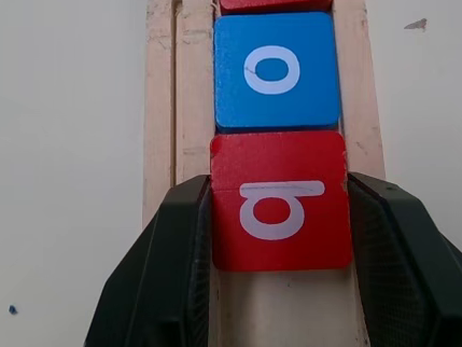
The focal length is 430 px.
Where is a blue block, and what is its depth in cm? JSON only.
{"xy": [275, 59], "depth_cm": 11.0}
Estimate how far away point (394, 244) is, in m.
0.07
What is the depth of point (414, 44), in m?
0.14
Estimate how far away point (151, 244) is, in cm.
7.1
